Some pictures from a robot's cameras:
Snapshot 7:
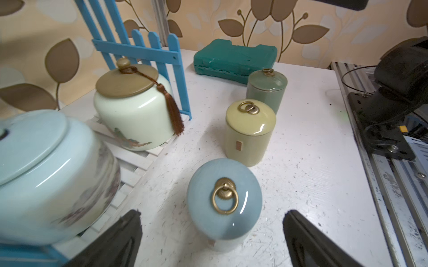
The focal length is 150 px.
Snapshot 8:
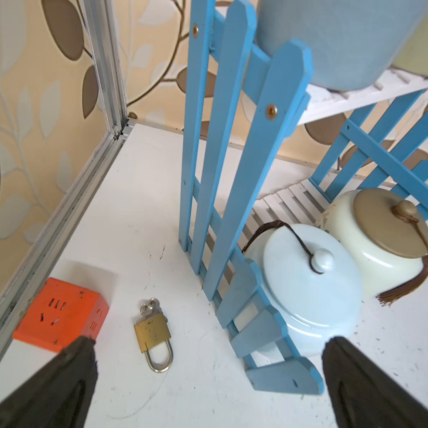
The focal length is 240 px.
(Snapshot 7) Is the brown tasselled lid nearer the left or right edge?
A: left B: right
A
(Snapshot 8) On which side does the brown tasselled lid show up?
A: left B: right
B
